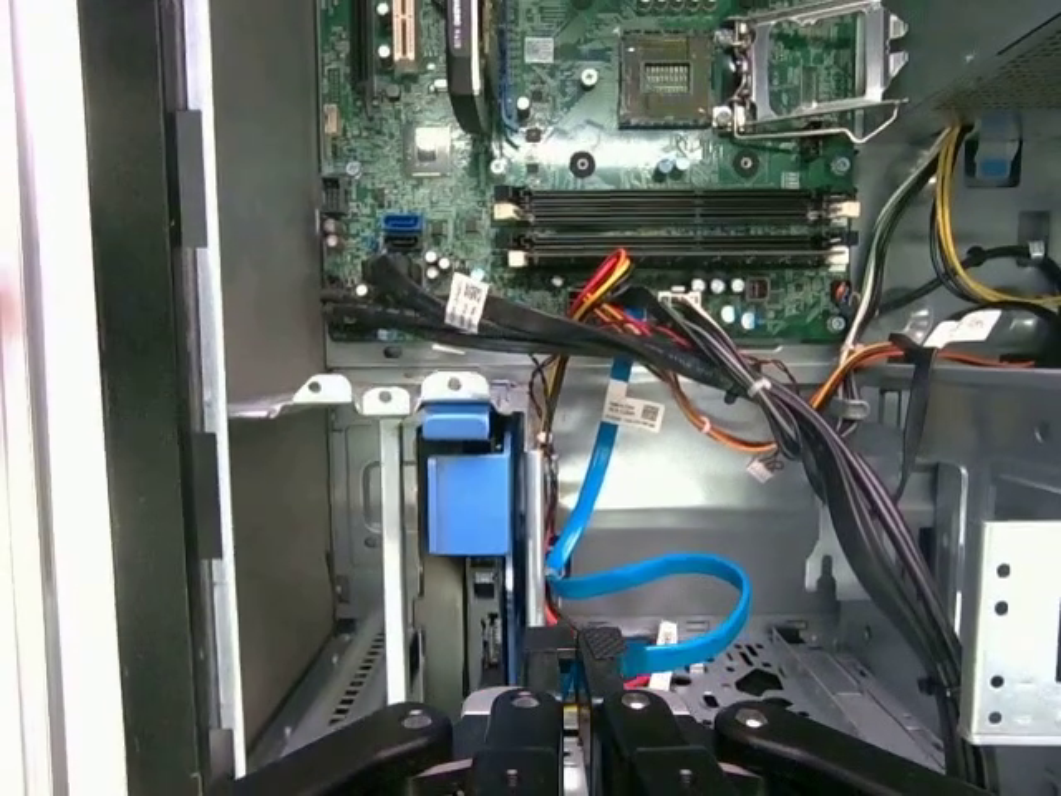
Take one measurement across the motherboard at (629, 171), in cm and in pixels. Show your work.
Actual size ≈ 24.2 cm
Edges: (322, 171), (852, 171)
Size in the image = 852 - 322 = 530 px
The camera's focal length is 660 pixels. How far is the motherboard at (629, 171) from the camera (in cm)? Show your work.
Distance = focal length · actual size / size in the image = 660 · 24.2 / 530 = 30.1 cm
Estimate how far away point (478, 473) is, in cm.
17.1
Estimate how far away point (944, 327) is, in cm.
23.8
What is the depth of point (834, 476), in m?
0.23
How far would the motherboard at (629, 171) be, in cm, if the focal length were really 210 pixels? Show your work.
Distance = focal length · actual size / size in the image = 210 · 24.2 / 530 = 9.6 cm
